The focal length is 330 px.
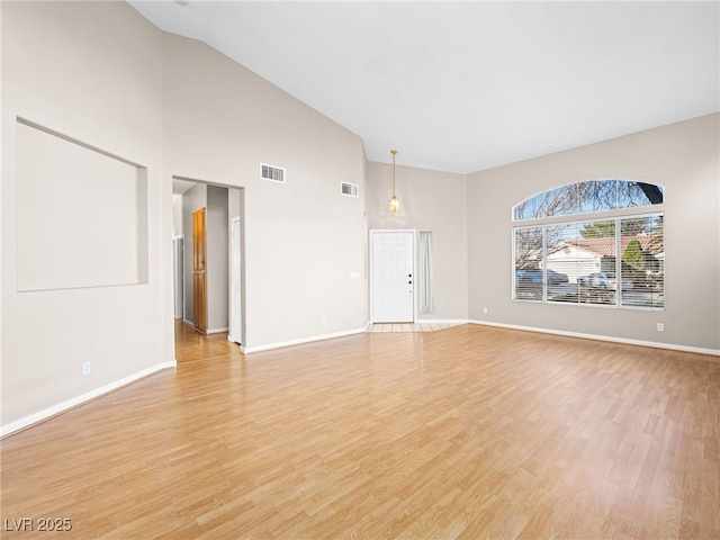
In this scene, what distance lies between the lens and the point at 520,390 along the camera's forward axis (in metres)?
3.35

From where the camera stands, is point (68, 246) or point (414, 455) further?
point (68, 246)

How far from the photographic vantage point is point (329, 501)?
1757mm

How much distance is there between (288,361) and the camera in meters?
4.43

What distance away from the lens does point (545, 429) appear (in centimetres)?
254

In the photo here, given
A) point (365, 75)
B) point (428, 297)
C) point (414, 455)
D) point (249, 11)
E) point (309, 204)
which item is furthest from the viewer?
point (428, 297)

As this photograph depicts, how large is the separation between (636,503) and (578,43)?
413 centimetres

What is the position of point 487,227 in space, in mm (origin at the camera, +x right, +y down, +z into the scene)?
(2900, -958, 7391)

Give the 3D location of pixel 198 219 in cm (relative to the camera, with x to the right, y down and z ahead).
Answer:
(-345, -107, 696)

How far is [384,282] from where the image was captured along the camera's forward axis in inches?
296

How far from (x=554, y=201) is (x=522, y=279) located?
5.43 feet

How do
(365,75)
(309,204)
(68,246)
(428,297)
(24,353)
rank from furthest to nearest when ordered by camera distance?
(428,297) > (309,204) > (365,75) > (68,246) > (24,353)

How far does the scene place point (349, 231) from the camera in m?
6.21

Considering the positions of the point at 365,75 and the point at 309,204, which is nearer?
the point at 365,75

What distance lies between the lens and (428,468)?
2041 mm

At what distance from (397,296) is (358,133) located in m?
3.59

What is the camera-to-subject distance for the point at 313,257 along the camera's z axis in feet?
18.5

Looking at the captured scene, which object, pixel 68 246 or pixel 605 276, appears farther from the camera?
pixel 605 276

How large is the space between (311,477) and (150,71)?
4742mm

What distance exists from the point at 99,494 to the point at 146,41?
4.66 m

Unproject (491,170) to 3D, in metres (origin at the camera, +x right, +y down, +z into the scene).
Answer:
(2.96, -2.25, 7.36)

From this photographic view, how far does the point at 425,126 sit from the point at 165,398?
5448 millimetres

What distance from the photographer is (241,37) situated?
4199 mm
